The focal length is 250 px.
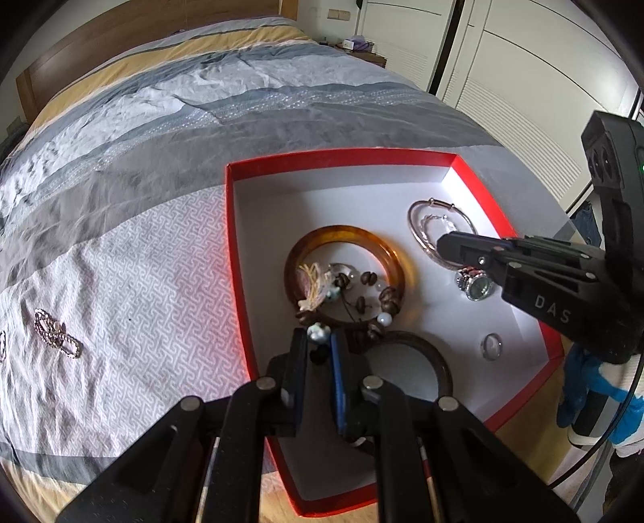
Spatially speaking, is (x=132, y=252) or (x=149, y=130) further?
(x=149, y=130)

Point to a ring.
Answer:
(491, 347)

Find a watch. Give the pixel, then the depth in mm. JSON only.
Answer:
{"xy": [477, 286], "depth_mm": 158}

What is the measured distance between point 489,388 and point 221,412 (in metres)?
0.170

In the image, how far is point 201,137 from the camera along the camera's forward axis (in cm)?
23.4

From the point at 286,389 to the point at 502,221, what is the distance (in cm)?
20.2

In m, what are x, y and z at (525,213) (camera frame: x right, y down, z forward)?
(0.259, -0.072, 0.223)

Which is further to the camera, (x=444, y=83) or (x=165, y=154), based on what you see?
(x=444, y=83)

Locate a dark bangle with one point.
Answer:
[438,361]

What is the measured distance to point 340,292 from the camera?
0.147 m

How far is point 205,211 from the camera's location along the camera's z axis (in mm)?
173

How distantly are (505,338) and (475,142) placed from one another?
1.051 ft

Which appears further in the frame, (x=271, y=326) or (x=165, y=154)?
(x=165, y=154)

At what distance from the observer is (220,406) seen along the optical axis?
0.228 feet

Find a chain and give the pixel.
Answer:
[54,333]

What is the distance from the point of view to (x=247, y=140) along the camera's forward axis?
22.8cm

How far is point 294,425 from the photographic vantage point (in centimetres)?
6.6

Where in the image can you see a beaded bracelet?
(354, 300)

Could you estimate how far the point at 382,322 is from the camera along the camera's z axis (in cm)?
12.9

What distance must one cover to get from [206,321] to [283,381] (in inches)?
3.05

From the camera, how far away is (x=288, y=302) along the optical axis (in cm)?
14.5

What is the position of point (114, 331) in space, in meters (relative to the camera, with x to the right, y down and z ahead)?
(-0.140, 0.042, 0.122)

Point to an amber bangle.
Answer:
(347,237)
